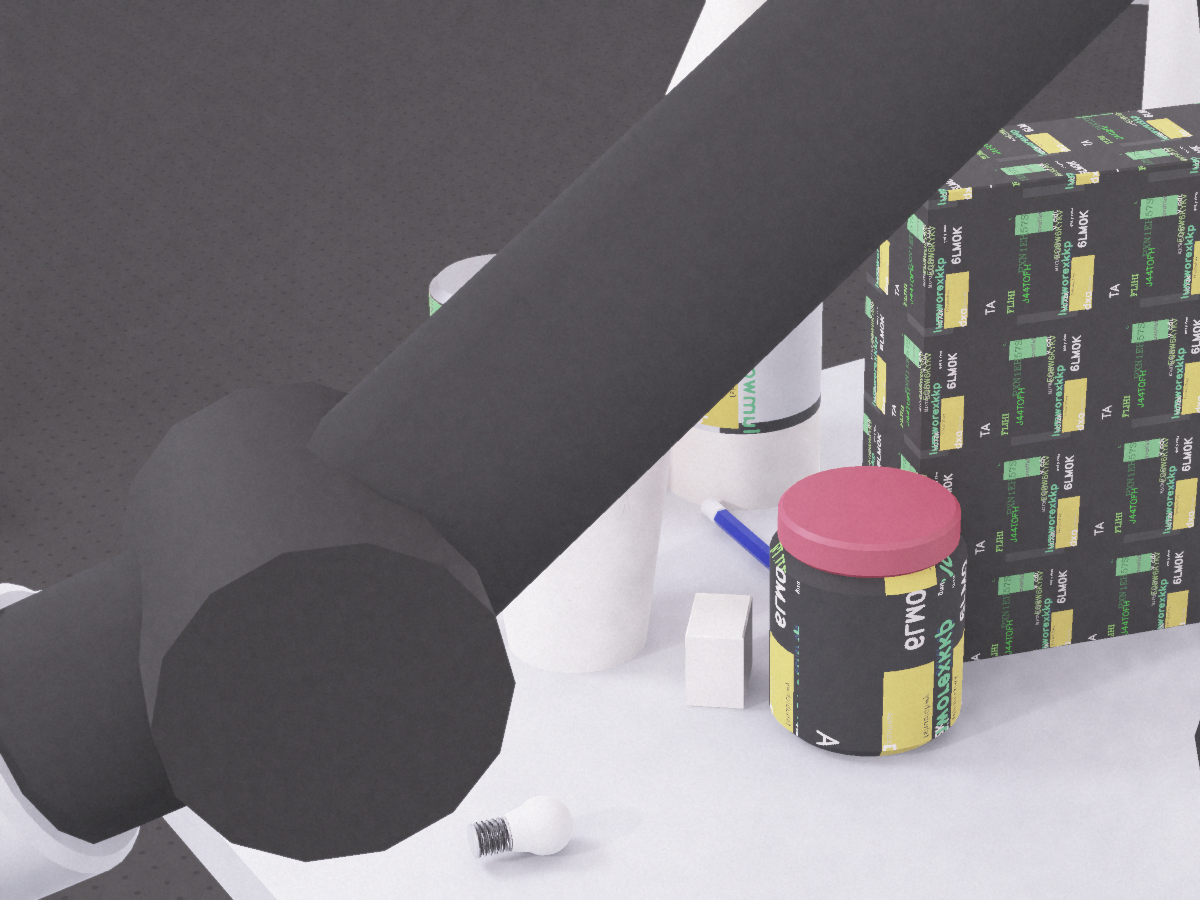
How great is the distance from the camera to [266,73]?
426.2 cm

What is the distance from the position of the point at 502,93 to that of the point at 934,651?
3138mm

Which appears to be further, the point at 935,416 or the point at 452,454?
the point at 935,416

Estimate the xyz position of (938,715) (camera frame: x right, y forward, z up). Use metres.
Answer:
(0.136, 1.100, -0.107)

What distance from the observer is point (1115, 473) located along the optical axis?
1.148 metres

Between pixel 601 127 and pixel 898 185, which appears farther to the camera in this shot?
pixel 601 127

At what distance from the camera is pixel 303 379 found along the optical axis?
3211 millimetres

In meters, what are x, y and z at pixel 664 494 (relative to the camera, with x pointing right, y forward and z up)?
(0.027, 1.154, -0.019)

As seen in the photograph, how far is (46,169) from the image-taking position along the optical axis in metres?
3.886

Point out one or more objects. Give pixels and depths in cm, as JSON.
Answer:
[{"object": "block", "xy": [719, 650], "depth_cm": 112.6}, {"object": "bulb", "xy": [524, 829], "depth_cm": 103.2}]

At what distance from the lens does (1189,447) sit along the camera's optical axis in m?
1.153

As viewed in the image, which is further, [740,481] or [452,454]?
[740,481]

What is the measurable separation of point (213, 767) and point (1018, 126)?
63.8 centimetres

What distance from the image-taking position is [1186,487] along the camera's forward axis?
1161mm

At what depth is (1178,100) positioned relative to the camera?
148.8 centimetres

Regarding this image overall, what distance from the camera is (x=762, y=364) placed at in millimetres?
1269

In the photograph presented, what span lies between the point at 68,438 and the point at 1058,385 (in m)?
2.109

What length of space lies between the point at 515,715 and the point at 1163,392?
0.301m
